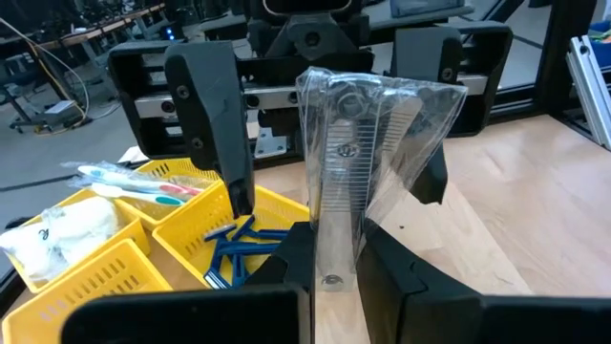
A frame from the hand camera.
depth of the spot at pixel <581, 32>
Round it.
39 centimeters

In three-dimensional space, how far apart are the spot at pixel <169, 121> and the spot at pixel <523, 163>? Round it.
40 centimeters

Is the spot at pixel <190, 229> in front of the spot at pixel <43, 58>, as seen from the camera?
Yes

